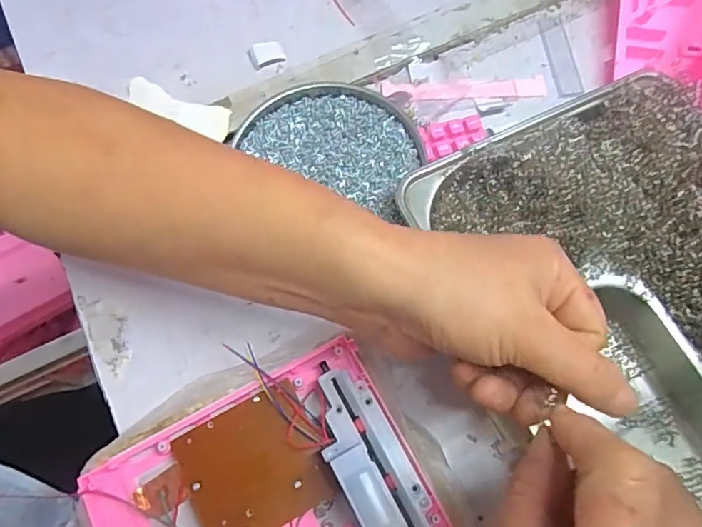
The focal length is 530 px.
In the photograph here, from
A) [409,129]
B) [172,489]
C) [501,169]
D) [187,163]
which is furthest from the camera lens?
[409,129]

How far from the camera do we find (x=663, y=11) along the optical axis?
41.4 centimetres

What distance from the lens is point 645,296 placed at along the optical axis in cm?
31.8

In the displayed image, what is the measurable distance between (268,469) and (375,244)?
148 mm

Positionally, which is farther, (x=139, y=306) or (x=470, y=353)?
(x=139, y=306)

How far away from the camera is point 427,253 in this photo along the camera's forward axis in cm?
21.4

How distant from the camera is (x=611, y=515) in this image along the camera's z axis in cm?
15.6

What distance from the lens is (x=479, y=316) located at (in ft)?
0.670

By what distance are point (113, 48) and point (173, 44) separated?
0.051 meters

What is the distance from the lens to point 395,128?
1.250ft

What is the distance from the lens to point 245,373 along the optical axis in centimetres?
30.3

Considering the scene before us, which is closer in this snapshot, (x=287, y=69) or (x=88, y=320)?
(x=88, y=320)

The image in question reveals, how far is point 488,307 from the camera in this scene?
0.205m

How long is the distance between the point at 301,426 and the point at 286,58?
27.8cm

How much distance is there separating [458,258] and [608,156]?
0.169 metres

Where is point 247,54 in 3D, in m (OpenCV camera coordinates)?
(-0.081, -0.165, 0.418)

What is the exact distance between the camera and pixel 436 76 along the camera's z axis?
1.359 ft

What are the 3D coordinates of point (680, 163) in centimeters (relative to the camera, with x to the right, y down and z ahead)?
(20.4, -6.2, 32.9)

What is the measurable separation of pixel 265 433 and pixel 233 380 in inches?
1.36

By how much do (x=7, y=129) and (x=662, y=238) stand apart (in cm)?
34.3

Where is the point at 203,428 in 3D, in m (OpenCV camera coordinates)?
(-0.082, 0.092, 0.294)

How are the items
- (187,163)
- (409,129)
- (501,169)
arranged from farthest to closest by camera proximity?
(409,129) → (501,169) → (187,163)

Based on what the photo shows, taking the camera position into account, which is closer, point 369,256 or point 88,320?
point 369,256
